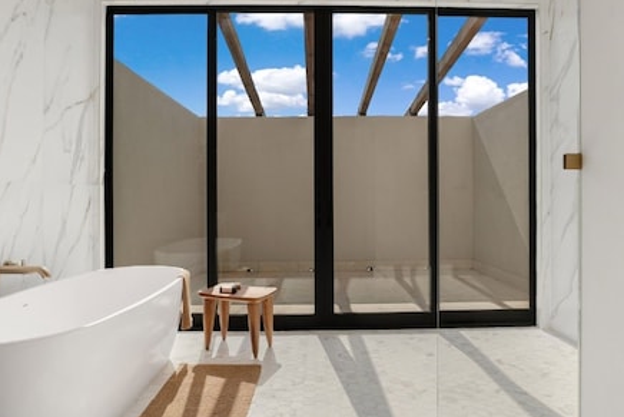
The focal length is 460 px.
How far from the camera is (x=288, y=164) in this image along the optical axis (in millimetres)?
3877

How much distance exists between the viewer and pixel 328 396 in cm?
264

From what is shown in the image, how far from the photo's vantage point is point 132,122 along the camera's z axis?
3.86 meters

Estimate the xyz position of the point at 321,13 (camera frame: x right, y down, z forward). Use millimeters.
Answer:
(80, -1632, 3780)

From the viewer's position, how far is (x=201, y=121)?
387 cm

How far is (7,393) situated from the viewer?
1784 mm

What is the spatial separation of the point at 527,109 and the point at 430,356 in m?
2.38

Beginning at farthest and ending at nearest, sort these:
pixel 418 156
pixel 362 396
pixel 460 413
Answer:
pixel 418 156 > pixel 362 396 > pixel 460 413

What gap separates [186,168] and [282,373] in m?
1.86

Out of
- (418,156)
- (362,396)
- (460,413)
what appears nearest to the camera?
(460,413)

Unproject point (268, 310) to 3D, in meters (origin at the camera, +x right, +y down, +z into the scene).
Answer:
(-0.31, 0.73, 3.37)

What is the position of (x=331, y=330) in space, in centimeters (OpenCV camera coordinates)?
(16, 100, 384)

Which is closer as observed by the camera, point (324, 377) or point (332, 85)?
point (324, 377)

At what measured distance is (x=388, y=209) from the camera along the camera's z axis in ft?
12.5

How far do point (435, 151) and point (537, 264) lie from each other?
679mm

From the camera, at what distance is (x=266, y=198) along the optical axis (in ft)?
12.8

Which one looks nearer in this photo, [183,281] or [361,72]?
[183,281]

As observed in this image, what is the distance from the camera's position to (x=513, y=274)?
51.0 inches

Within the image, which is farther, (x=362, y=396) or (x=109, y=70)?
(x=109, y=70)

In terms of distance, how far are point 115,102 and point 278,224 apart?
1.68 meters

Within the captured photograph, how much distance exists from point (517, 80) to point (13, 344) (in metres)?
1.92

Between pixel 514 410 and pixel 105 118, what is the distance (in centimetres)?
361

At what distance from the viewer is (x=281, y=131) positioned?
3.87m
